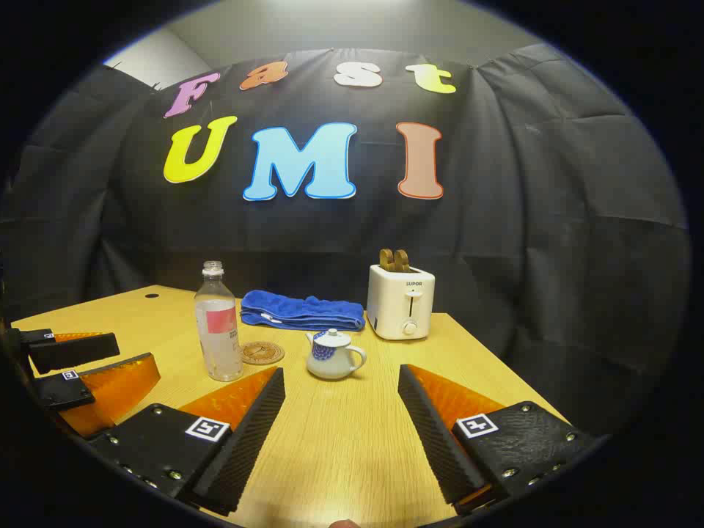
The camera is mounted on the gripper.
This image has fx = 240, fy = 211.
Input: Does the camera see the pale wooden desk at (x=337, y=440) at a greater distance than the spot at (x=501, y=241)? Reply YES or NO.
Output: NO.
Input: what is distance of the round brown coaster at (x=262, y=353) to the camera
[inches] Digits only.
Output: 15
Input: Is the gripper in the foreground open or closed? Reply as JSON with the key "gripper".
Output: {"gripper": "open"}
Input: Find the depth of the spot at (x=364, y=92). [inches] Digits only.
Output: 25
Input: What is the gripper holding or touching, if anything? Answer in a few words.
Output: Nothing
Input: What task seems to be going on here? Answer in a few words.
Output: Tabletop handling of household items
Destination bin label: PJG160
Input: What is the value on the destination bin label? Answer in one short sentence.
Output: The destination bin label is PJG160.
